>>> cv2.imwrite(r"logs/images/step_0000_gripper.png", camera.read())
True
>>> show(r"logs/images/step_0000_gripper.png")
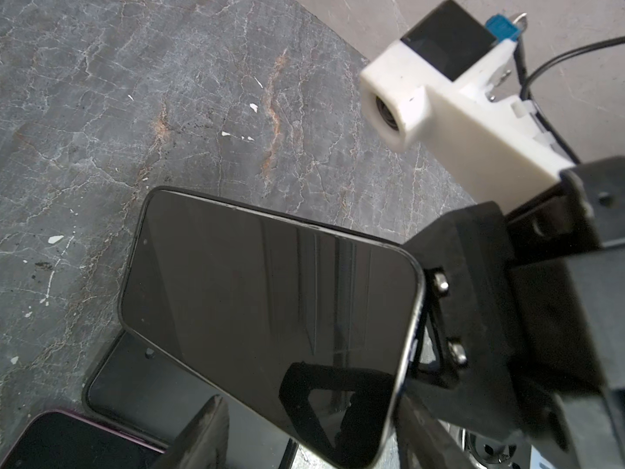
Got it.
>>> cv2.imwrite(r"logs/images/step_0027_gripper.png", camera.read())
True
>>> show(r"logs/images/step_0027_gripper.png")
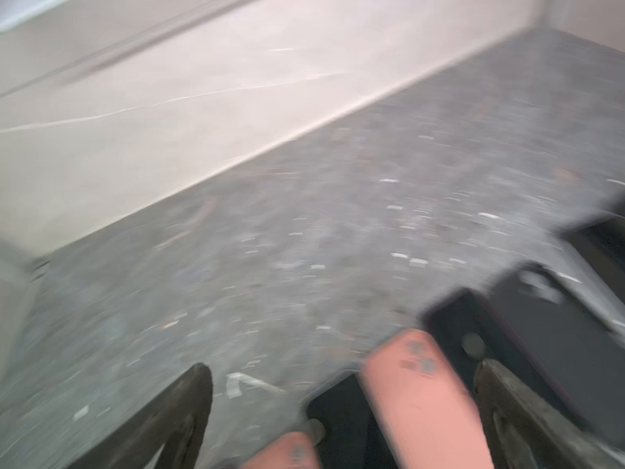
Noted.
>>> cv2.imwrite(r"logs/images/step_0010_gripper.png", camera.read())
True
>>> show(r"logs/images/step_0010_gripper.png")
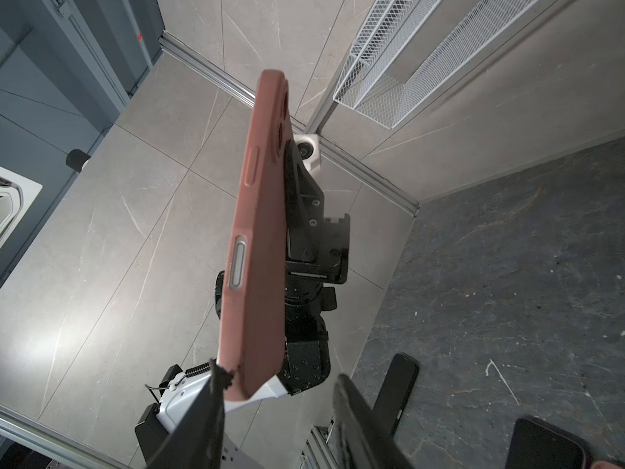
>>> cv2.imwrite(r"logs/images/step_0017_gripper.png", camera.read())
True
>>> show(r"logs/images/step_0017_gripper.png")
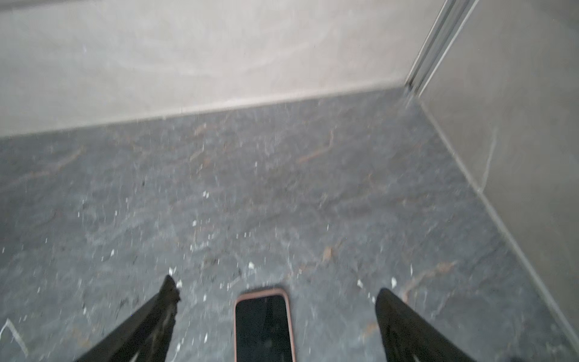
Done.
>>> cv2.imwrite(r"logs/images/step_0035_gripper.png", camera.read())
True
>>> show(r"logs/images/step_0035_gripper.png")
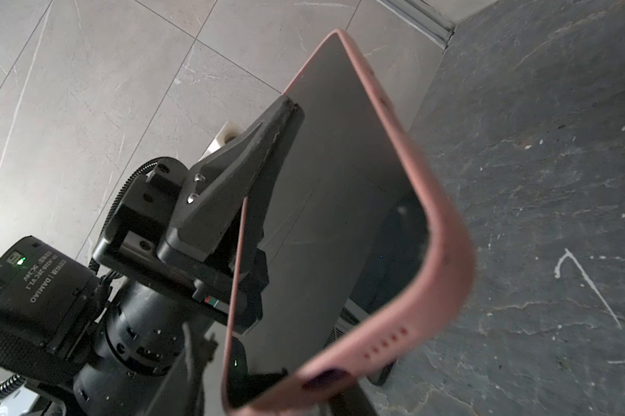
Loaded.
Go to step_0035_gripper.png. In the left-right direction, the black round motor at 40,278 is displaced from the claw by 0.120 meters left.
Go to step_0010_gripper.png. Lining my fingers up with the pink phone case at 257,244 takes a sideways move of 0.008 meters left.
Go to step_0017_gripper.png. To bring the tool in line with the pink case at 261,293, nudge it left.
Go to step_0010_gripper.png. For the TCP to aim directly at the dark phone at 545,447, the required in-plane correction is 0.321 meters right and 0.264 meters down.
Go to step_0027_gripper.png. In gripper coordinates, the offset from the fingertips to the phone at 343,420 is 0.001 meters right, 0.182 meters down and 0.093 meters forward.
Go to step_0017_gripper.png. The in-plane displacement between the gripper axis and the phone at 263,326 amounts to 0.015 meters left and 0.191 meters down.
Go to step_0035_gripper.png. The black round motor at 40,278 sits 0.196 meters from the camera.
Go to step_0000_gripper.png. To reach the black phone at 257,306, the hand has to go left.
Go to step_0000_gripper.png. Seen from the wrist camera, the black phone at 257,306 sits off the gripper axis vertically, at 0.015 meters up.
